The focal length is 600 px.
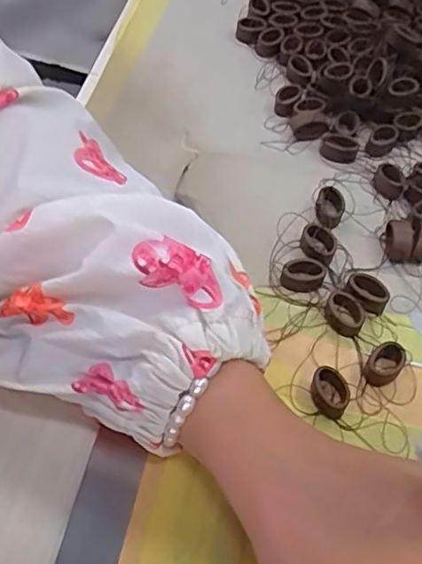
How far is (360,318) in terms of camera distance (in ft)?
0.903

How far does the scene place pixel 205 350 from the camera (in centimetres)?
19.7

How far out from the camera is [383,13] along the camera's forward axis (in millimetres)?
421

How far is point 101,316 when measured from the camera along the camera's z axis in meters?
0.201

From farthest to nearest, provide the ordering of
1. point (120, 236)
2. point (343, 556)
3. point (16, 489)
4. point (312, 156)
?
1. point (312, 156)
2. point (16, 489)
3. point (120, 236)
4. point (343, 556)

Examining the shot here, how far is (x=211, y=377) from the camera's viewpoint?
0.201 metres

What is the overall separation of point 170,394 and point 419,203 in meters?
0.190

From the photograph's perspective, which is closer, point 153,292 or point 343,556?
point 343,556

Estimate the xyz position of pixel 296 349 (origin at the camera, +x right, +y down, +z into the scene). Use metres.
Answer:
(0.039, 0.031, 0.271)

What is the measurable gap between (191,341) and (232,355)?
0.049ft

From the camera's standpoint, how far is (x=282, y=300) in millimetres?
287

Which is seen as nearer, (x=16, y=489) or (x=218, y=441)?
(x=218, y=441)

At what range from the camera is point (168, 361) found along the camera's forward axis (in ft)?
0.648

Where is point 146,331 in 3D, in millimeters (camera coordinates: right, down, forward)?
(-21, 16, 199)

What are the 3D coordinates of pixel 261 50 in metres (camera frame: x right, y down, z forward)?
(0.033, -0.152, 0.398)

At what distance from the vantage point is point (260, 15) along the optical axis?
0.413m

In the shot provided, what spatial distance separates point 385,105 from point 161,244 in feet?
0.730

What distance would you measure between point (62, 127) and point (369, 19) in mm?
271

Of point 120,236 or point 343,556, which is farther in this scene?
point 120,236

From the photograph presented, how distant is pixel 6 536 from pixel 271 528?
103mm

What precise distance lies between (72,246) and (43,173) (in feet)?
0.121

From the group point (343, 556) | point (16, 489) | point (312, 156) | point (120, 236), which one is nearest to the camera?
point (343, 556)

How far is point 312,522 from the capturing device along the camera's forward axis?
0.180 metres
